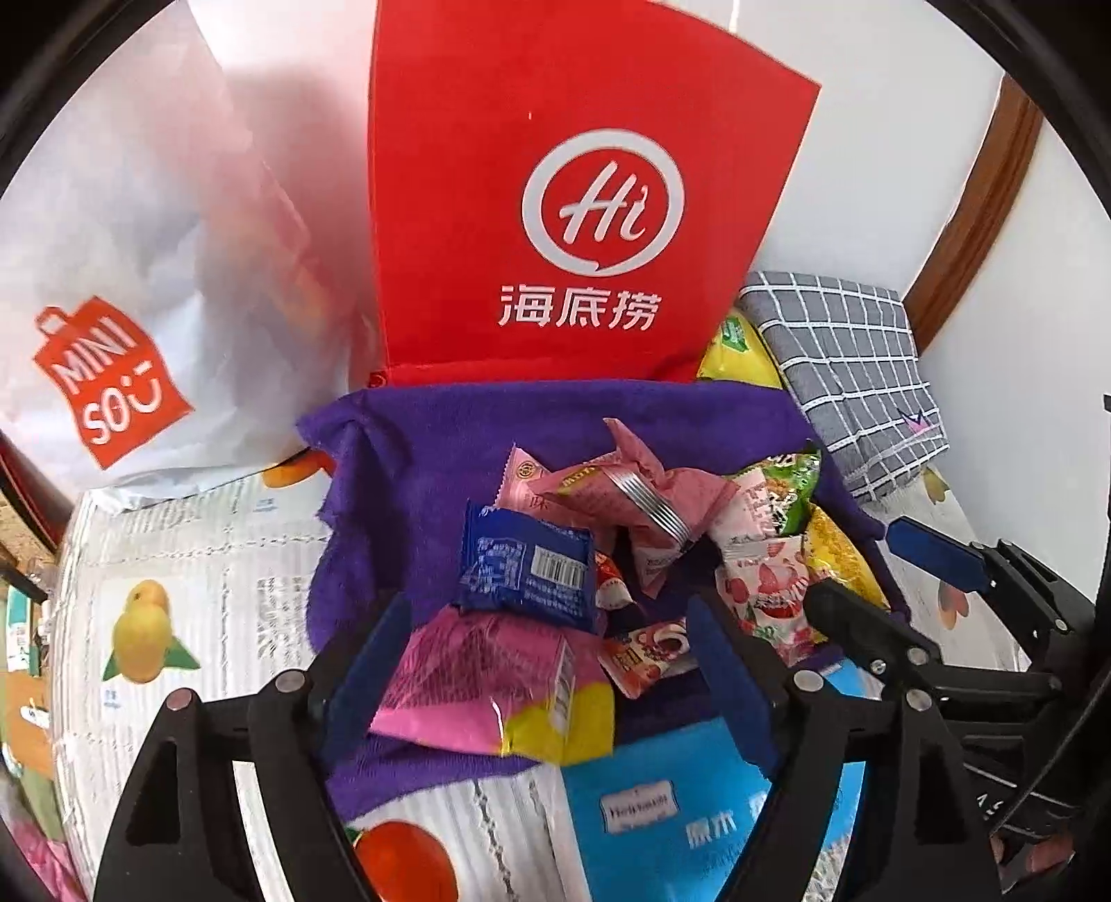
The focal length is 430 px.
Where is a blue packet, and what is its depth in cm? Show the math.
Pixel: (522, 565)
Edges: (461, 555), (594, 577)
Size in the image = sqrt((594 - 461)**2 + (577 - 555)**2) = 135 px
Actual size ~ 5.4 cm
Depth = focal length * actual size / size in the image = 430 * 5.4 / 135 = 17.2 cm
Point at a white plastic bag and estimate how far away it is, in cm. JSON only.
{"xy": [214, 364], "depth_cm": 15.0}
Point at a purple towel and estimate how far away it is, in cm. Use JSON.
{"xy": [414, 452], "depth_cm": 25.4}
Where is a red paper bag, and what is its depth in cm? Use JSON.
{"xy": [580, 171], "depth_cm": 16.0}
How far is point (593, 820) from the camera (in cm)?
11.1
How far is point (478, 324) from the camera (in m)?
0.227
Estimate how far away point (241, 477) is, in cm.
22.7
